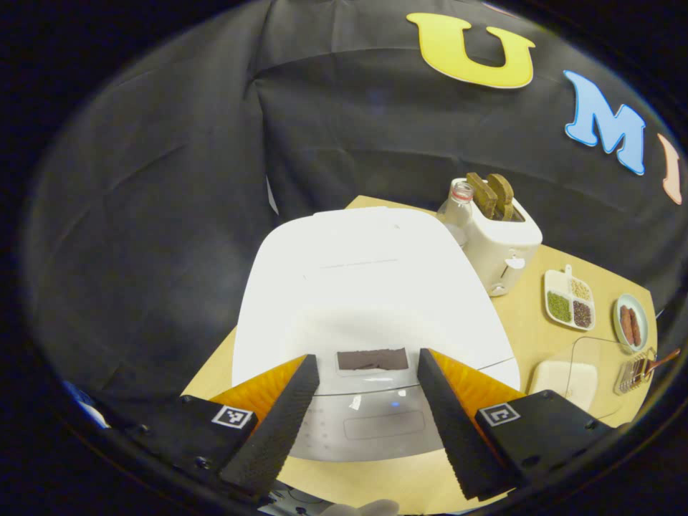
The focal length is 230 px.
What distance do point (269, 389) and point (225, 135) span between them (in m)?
0.765

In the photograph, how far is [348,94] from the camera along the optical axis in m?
0.491

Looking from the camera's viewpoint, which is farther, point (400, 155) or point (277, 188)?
point (277, 188)

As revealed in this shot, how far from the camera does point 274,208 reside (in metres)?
0.910

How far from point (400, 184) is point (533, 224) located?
426 millimetres

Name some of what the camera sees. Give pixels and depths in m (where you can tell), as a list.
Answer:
- white rice cooker (365, 287)
- chopstick holder (634, 373)
- bottle (457, 208): 0.337 m
- desk (530, 337): 0.308 m
- toaster (502, 240): 0.304 m
- divided dish (570, 301)

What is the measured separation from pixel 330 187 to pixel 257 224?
12.41 inches

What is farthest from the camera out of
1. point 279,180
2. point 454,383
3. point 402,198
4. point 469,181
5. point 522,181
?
point 279,180

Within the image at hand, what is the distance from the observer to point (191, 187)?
544mm

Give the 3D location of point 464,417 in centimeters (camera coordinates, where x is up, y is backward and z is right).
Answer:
(-7.8, -6.5, 4.9)

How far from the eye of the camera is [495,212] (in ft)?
1.152

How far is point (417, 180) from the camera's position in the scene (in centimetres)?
61.9

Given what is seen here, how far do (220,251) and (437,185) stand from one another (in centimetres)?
74.8

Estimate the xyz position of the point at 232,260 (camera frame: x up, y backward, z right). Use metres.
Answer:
(-0.010, -0.777, -0.413)

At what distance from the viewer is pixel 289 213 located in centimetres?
92.6

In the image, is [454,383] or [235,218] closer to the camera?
[454,383]

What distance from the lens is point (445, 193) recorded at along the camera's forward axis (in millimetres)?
611

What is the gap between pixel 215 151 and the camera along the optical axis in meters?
0.555
